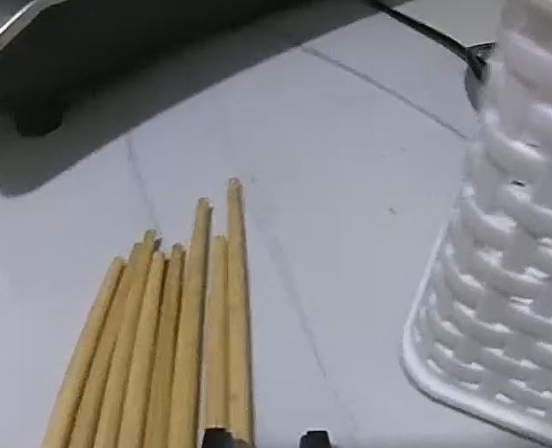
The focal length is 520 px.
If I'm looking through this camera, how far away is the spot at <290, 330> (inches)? 6.3 in.
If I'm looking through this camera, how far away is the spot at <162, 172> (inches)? 8.5 in.
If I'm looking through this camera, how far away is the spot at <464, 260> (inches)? 4.3 in.
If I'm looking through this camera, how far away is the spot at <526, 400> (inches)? 4.9 in.
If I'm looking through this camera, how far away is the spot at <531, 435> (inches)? 5.0 in.
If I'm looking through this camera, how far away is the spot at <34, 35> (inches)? 6.9 in.
